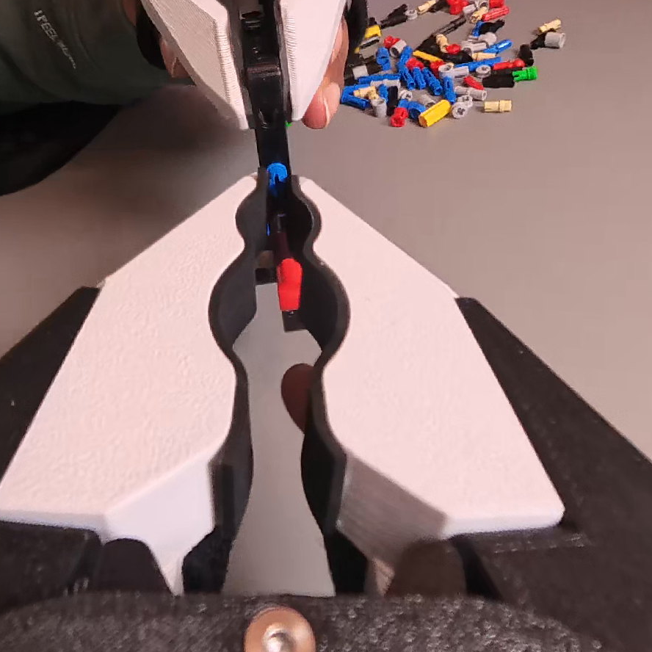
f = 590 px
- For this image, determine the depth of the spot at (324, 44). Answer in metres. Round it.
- 0.14 metres.
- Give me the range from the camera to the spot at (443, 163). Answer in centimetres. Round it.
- Depth: 27 centimetres.
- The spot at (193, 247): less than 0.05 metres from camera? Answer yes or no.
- no
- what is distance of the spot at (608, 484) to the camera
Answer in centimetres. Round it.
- Its depth is about 7 centimetres.
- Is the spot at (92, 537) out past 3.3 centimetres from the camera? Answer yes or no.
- yes
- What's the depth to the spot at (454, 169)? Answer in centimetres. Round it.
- That's 27 centimetres.
